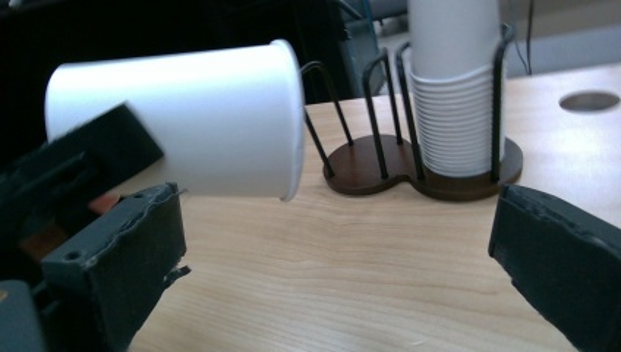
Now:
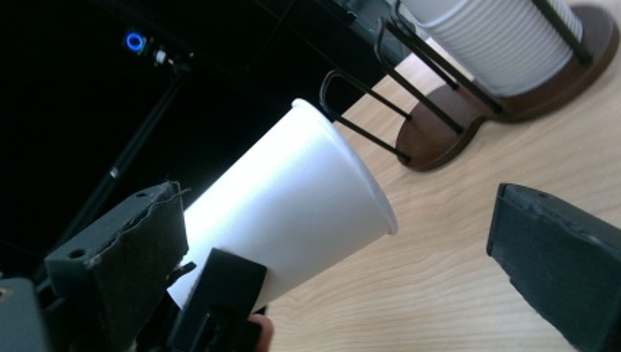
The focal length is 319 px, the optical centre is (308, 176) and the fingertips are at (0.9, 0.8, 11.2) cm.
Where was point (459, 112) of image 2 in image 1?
[392, 162]
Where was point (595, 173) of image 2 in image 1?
[458, 259]
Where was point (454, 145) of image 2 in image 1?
[374, 185]
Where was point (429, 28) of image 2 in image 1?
[416, 81]
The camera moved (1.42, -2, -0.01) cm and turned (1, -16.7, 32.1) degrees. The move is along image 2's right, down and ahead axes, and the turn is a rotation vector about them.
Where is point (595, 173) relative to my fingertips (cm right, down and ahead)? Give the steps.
In image 1: (458, 259)
Lens distortion: small
Without the rotation = (458, 259) rotated by (-1, 16.7, -32.1) degrees = (621, 141)
Shift in y = 141 - 173 = -32 px
Pixels from centre = 141 - 176 = -35 px
Depth = (focal length · move down - pixels from centre · move ahead) / shift = (319 · (-2) - (-35) · (-0.01)) / (-32) = (-638 - 0.35) / (-32) = -638.35 / (-32) = 19.9 cm
Right of the camera ≈ 18.1 cm
Down from the camera ≈ -0.2 cm
From the fingertips = (right, down, depth) - fingertips = (18.1, -0.2, 19.9) - (0.9, 0.8, 11.2) = (17.2, -1.0, 8.7) cm
If I closed now, would that point be between the fingertips? no
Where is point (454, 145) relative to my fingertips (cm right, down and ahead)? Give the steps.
In image 1: (374, 185)
Lens distortion: small
Without the rotation = (374, 185) rotated by (-1, 16.7, -32.1) degrees = (471, 124)
Shift in y = 124 - 145 = -21 px
Pixels from centre = 124 - 176 = -52 px
Depth = (focal length · move down - pixels from centre · move ahead) / shift = (319 · (-2) - (-52) · (-0.01)) / (-21) = (-638 - 0.52) / (-21) = -638.52 / (-21) = 30.4 cm
Right of the camera = (x - centre x) · depth / focal length = (454 - 308) · 30.4 / 319 = 13.9 cm
Down from the camera = (y - centre y) · depth / focal length = (145 - 176) · 30.4 / 319 = -3.0 cm
From the fingertips = (right, down, depth) - fingertips = (13.9, -3.0, 30.4) - (0.9, 0.8, 11.2) = (13.0, -3.8, 19.2) cm
If I closed now, would that point be between the fingertips? no
